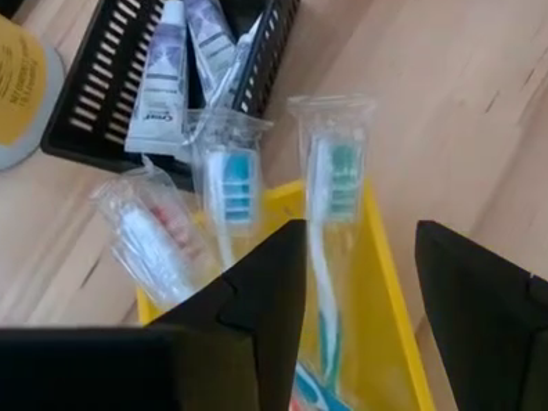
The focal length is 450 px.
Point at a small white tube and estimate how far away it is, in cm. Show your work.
Pixel: (155, 134)
Opposite edges: (151, 152), (181, 3)
Span in pixels = √((181 - 151)² + (152 - 3)²) = 152 px
Actual span ≈ 9.7 cm
Depth = focal length · actual span / span in pixels = 450 · 9.7 / 152 = 28.7 cm
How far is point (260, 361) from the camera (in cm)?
6.3
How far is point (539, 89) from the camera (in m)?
0.232
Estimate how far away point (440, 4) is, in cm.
26.0
